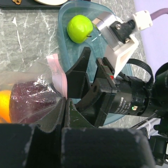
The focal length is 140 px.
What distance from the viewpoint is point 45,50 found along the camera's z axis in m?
0.394

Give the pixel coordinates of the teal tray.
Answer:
[66,52]

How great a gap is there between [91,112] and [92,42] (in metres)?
0.402

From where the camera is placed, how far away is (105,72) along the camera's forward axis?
0.523 feet

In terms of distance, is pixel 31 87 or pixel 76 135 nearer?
pixel 76 135

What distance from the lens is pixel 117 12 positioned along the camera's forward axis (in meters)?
0.624

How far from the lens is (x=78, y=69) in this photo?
23.6cm

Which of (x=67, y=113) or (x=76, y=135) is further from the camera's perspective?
(x=67, y=113)

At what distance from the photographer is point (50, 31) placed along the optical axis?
411 mm

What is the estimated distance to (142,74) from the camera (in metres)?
0.679

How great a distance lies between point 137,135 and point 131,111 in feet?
0.577

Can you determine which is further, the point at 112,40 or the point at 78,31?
the point at 78,31

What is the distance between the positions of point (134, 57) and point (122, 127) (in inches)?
12.76

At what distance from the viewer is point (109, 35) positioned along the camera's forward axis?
6.20 inches

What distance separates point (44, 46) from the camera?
15.50 inches

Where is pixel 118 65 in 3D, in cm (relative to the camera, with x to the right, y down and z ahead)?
(4.2, -2.3, 17.0)

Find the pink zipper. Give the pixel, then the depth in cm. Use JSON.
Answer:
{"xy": [57, 72], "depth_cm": 16.9}

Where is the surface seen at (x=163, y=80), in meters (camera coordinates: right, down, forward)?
(0.097, -0.004, 0.175)

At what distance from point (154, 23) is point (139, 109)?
65.8 centimetres

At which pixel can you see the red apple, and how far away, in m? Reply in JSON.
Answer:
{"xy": [31, 101], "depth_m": 0.174}
